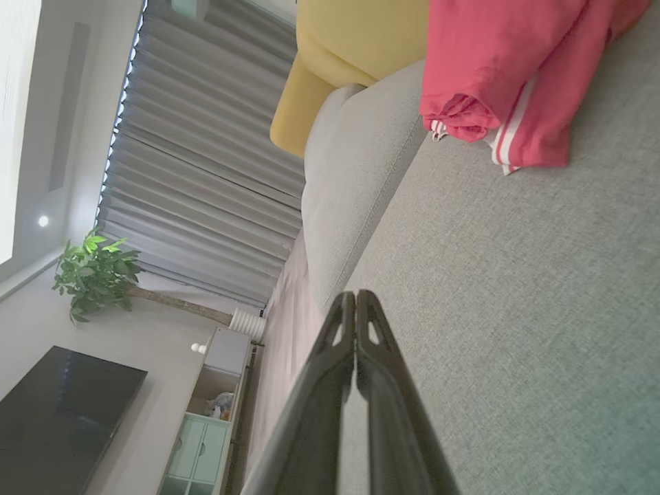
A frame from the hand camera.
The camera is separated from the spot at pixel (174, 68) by 324 centimetres.
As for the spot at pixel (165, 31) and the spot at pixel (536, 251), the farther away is the spot at pixel (165, 31).
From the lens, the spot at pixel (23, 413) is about 207 centimetres away.
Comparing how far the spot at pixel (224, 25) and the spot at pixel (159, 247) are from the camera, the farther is the spot at pixel (159, 247).
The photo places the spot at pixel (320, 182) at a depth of 104 centimetres.
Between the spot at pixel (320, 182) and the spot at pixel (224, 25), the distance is 286 centimetres.
